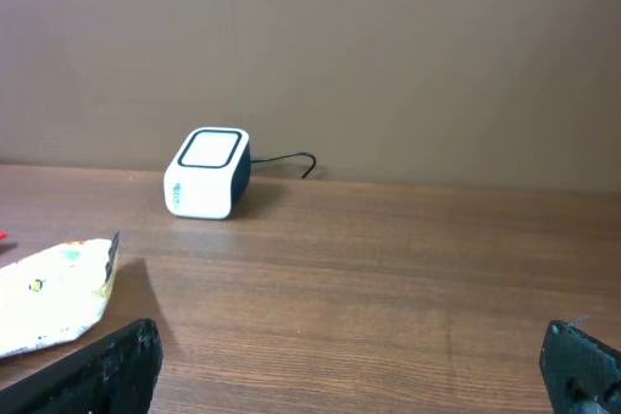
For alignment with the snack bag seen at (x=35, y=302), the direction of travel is left.
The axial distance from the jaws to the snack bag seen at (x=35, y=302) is 0.172 m.
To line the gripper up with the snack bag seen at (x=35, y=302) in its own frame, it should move 0.250 m to the left and 0.136 m down.
